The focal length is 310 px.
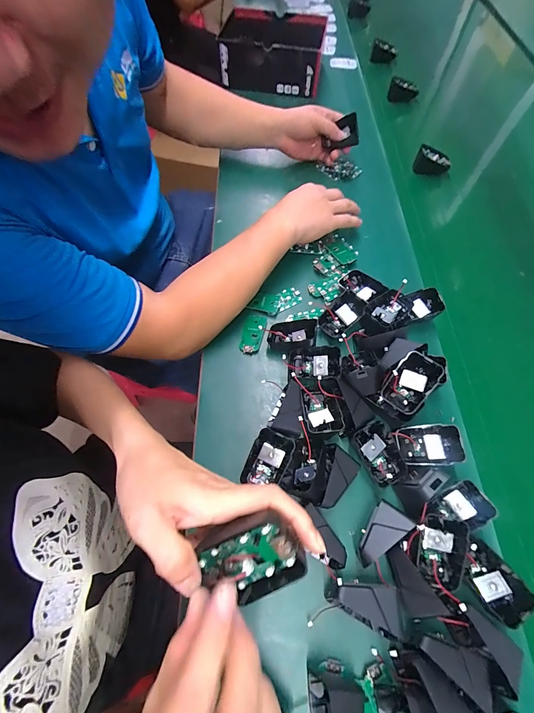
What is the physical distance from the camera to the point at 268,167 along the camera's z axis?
65.9cm

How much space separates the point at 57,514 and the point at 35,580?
0.042 meters

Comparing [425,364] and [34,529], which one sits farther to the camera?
[425,364]

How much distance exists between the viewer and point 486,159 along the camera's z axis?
1351 mm

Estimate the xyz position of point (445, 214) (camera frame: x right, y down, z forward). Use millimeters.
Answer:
(923, -731, 1612)

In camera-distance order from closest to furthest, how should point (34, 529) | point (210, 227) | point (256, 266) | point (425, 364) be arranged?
1. point (34, 529)
2. point (425, 364)
3. point (256, 266)
4. point (210, 227)

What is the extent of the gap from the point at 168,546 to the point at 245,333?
0.319 m

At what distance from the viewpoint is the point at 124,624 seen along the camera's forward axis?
29.5cm

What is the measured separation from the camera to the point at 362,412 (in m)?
0.382

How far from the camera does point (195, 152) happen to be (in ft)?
3.649

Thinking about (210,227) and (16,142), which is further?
(210,227)

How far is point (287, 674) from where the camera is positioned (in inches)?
11.78

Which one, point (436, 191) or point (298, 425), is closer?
point (298, 425)

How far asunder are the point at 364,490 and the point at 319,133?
2.050 ft

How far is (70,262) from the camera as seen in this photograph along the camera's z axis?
30.9cm

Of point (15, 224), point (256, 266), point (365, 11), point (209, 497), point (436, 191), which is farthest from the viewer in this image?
point (436, 191)

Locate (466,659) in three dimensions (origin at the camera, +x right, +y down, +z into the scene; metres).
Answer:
(0.177, 0.269, 0.278)

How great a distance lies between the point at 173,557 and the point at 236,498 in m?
0.046

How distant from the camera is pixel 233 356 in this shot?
17.74 inches

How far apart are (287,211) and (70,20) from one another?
34.1 centimetres

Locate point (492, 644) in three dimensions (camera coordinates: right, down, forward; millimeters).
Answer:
(207, 264, 287)

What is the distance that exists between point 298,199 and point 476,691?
0.592m

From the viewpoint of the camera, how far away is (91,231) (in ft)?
1.188
